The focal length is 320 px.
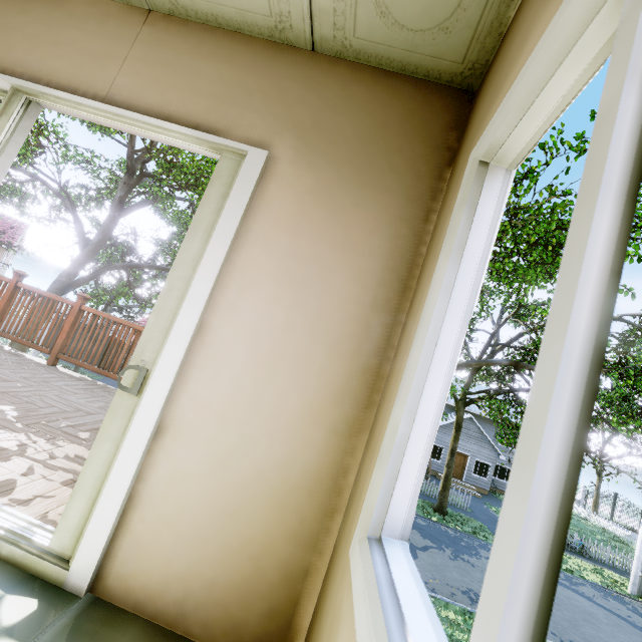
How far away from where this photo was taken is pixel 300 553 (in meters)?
1.33

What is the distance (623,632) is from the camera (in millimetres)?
11742

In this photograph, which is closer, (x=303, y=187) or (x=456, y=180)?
(x=456, y=180)

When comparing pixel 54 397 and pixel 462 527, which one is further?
pixel 462 527

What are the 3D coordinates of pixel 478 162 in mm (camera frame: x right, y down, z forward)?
(522, -525, 1060)

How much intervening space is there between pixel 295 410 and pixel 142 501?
761 millimetres

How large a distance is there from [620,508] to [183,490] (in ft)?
201

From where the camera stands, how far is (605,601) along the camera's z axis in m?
14.0

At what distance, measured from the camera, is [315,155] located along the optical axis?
64.9 inches

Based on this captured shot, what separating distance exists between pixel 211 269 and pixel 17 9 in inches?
81.5

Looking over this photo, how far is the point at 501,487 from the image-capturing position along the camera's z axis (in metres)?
29.4

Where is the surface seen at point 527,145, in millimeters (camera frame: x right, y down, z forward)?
(590, -501, 918)

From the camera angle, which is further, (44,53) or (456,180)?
(44,53)

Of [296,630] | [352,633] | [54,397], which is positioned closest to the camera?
[352,633]

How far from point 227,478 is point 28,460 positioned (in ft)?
5.54

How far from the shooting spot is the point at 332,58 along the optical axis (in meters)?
1.75

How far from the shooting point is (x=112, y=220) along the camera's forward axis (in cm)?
1183

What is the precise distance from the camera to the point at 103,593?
1.33 m

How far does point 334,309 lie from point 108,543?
1.40 metres

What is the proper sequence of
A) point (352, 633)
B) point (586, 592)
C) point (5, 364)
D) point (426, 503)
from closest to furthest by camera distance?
point (352, 633) → point (5, 364) → point (586, 592) → point (426, 503)

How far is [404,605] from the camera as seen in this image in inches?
23.5

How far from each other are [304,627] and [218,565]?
1.38 ft

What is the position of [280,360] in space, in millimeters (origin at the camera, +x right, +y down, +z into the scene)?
(-186, 182, 1473)
